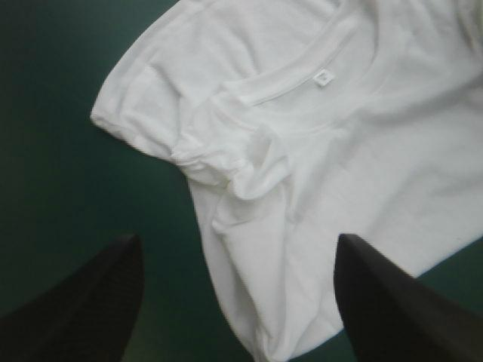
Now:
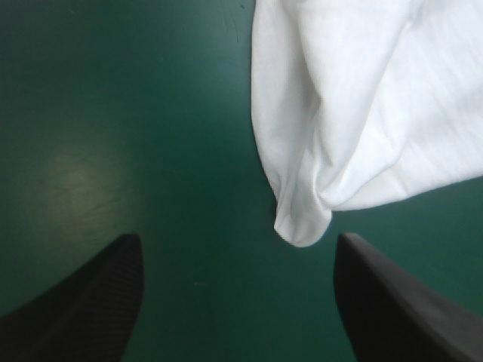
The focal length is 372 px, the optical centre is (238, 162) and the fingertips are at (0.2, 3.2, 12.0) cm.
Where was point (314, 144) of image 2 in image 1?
[258, 325]
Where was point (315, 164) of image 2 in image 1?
[263, 338]
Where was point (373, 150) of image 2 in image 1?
[300, 310]
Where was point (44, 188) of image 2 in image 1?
out of view
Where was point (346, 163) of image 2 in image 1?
[283, 330]
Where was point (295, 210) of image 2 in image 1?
out of view
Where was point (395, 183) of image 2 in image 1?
[327, 324]
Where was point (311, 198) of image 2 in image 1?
[267, 361]
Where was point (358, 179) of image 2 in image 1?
[295, 336]
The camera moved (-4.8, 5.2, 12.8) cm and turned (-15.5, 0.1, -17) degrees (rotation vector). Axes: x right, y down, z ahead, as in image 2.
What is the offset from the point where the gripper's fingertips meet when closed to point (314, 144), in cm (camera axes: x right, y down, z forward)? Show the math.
In image 1: (258, 325)
Lens distortion: small
With the camera's turn undone = (258, 325) rotated by (15.5, -0.1, 17) degrees = (225, 215)
Parallax in x = 225 - 314 = -89 px
Pixels from centre = 225 - 238 = -13 px
Depth = (focal length · move right - pixels from centre · move ahead) / parallax = (372 · (-4.8) - (-13) · 12.8) / (-89) = (-1785.6 - (-166.4)) / (-89) = -1619.2 / (-89) = 18.2 cm
Right of the camera = (x - centre x) · depth / focal length = (314 - 238) · 18.2 / 372 = 3.7 cm
Down from the camera = (y - centre y) · depth / focal length = (144 - 162) · 18.2 / 372 = -0.9 cm
Offset = (right, down, depth) - fingertips = (3.7, -0.9, 18.2) - (0.2, 3.2, 12.0) = (3.5, -4.1, 6.2) cm
Is that point where the fingertips would close? no
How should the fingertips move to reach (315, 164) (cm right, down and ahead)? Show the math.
In image 1: (263, 338)
Lens distortion: small
With the camera's turn undone = (263, 338) rotated by (15.5, -0.1, 17) degrees = (226, 227)
Parallax in x = 226 - 315 = -89 px
Pixels from centre = 226 - 238 = -12 px
Depth = (focal length · move right - pixels from centre · move ahead) / parallax = (372 · (-4.8) - (-12) · 12.8) / (-89) = (-1785.6 - (-153.6)) / (-89) = -1632 / (-89) = 18.3 cm
Right of the camera = (x - centre x) · depth / focal length = (315 - 238) · 18.3 / 372 = 3.8 cm
Down from the camera = (y - centre y) · depth / focal length = (164 - 162) · 18.3 / 372 = 0.1 cm
Offset = (right, down, depth) - fingertips = (3.8, 0.1, 18.3) - (0.2, 3.2, 12.0) = (3.6, -3.1, 6.3) cm
Is that point where the fingertips would close? no
